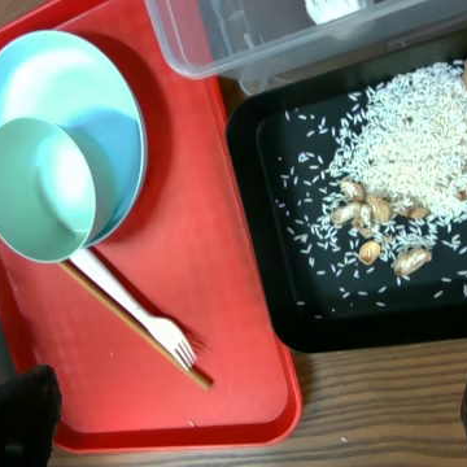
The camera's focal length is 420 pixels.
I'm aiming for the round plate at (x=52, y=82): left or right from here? Left
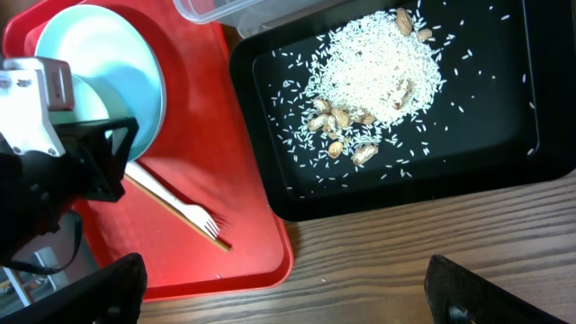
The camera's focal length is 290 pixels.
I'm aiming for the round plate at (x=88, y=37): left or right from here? Left
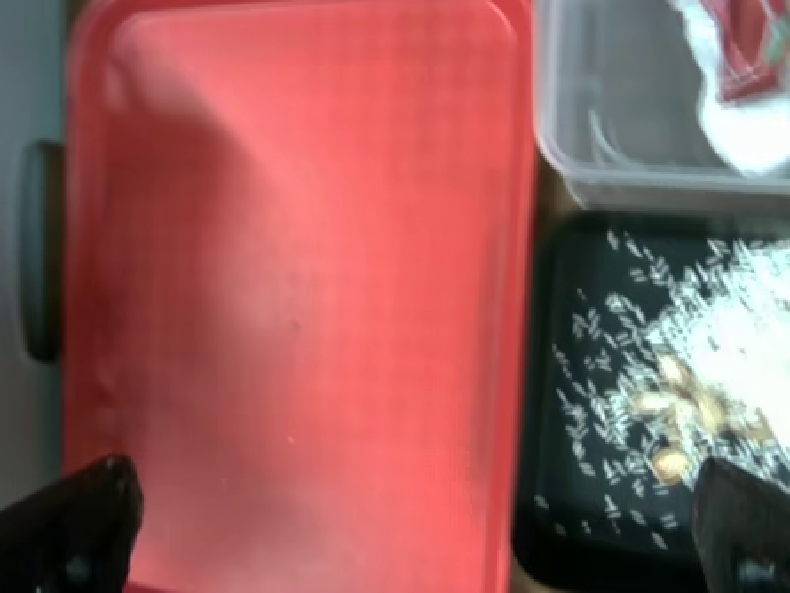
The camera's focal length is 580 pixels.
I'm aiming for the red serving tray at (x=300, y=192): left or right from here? Left
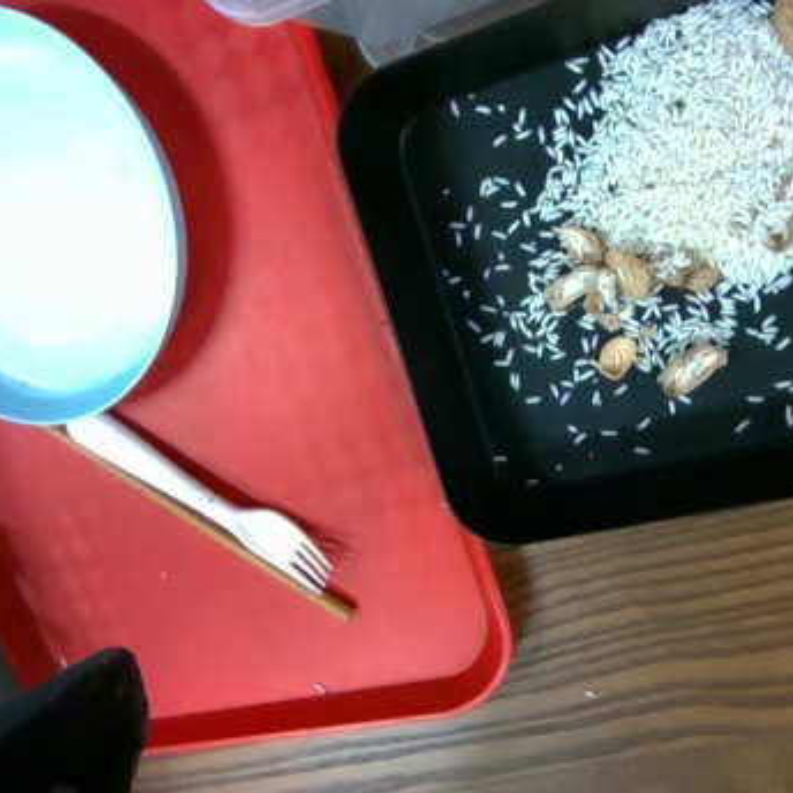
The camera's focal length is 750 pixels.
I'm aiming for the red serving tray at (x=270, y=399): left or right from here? Left
